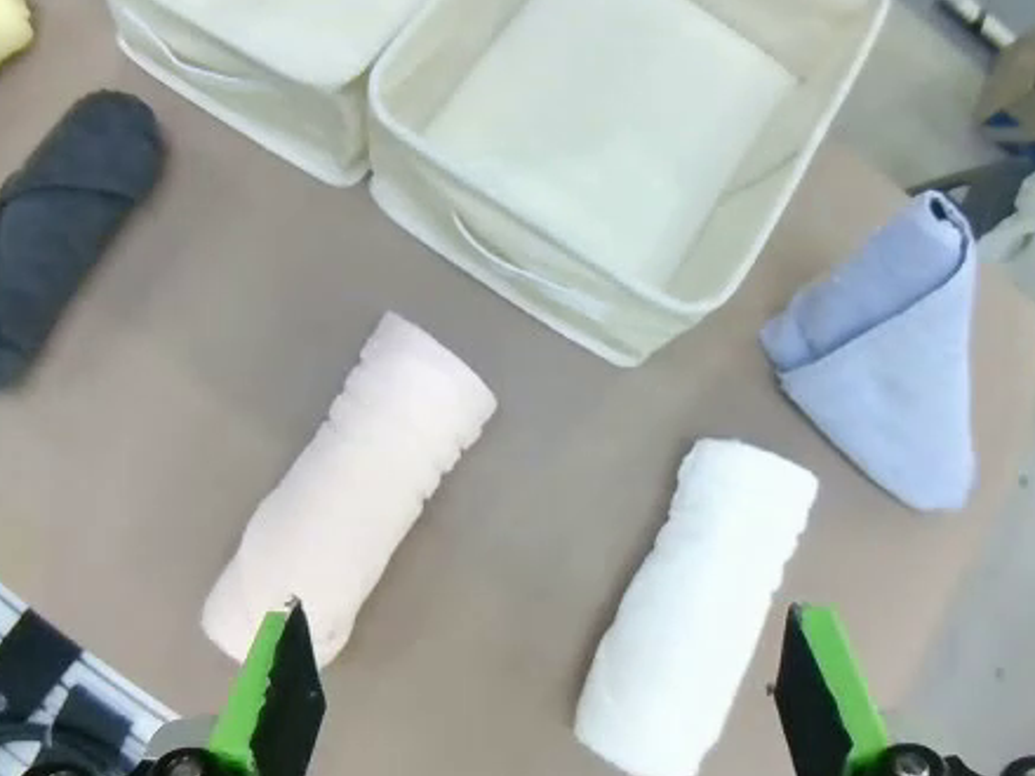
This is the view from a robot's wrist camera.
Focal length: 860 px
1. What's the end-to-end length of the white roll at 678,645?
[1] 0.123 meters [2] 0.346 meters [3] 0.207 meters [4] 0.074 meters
3
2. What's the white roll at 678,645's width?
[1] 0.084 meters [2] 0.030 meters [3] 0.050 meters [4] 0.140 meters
1
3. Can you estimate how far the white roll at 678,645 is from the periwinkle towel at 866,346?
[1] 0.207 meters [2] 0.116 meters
1
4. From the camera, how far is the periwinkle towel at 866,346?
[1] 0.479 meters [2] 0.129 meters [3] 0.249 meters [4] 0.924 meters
1
